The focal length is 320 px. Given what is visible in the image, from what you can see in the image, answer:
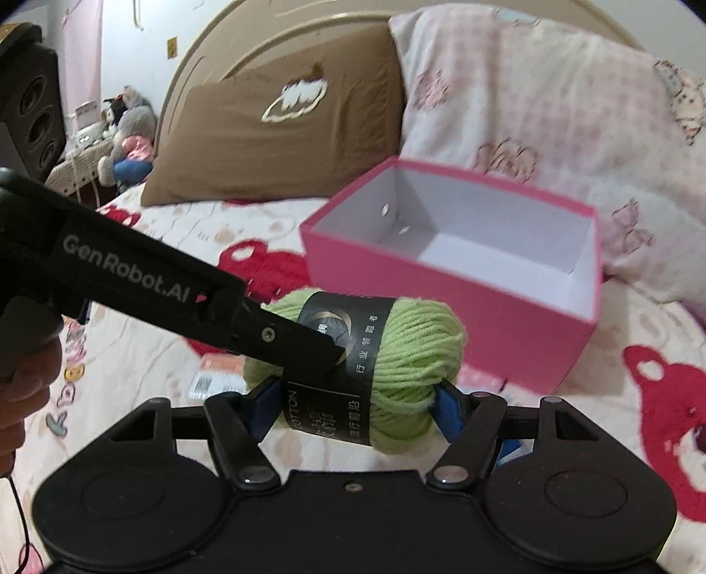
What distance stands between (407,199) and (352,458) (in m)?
0.362

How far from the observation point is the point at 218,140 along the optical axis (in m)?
0.603

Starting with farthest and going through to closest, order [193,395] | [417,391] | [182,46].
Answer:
[182,46] > [193,395] > [417,391]

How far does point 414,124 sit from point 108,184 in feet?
3.806

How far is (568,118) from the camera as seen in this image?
1.102 feet

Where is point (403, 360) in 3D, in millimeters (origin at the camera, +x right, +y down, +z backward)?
(18, 19, -112)

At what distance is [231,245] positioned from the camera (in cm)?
50.9

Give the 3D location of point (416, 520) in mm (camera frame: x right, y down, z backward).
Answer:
(11, 36, -46)

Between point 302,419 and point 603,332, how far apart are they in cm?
36.6

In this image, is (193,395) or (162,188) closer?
(193,395)

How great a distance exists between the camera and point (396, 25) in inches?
16.58

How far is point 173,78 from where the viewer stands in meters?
0.767

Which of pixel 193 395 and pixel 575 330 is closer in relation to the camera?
pixel 575 330

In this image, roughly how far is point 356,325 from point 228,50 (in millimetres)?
926

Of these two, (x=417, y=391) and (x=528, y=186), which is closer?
(x=417, y=391)

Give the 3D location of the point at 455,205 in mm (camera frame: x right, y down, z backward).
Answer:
(142, -137, -423)

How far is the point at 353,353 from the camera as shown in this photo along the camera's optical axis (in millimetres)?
116

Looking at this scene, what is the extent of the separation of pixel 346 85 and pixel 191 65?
0.643 m

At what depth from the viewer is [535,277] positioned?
380mm

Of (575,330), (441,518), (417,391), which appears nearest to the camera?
(441,518)

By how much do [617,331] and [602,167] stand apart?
23.3 centimetres

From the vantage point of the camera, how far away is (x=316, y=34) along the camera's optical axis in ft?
1.739

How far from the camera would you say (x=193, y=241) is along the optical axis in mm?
538
